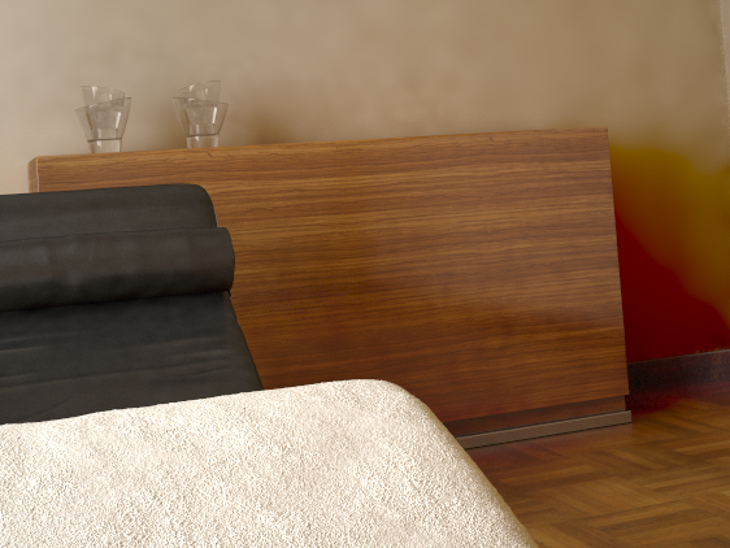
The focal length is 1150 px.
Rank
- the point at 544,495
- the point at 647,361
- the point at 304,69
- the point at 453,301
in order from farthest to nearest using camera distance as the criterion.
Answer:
the point at 647,361, the point at 304,69, the point at 453,301, the point at 544,495

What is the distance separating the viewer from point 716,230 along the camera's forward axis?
13.6 ft

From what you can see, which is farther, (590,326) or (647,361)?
(647,361)

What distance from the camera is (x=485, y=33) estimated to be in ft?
12.5

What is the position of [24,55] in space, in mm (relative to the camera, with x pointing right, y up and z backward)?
(-994, 636, -3317)

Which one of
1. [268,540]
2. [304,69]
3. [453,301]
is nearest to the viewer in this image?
[268,540]

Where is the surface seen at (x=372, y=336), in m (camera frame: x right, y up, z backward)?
(0.02, -0.17, -3.25)

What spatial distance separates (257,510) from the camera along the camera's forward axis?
120cm

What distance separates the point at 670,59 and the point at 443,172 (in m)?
1.25

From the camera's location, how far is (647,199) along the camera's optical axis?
4034 millimetres

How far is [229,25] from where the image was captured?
11.5 feet

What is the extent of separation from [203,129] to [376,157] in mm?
488

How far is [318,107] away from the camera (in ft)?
11.9

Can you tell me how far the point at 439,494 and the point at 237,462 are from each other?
220 millimetres

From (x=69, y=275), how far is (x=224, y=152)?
36.8 inches

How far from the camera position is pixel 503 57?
3825 millimetres

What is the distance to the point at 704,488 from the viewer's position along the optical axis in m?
2.78

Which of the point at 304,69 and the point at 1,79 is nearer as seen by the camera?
the point at 1,79

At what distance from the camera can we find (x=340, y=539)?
1.17m

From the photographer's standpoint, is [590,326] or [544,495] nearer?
[544,495]

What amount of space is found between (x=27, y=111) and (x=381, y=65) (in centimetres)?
111

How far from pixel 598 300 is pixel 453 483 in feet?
7.54

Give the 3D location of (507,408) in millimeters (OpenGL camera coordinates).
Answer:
(412, -382, -3393)
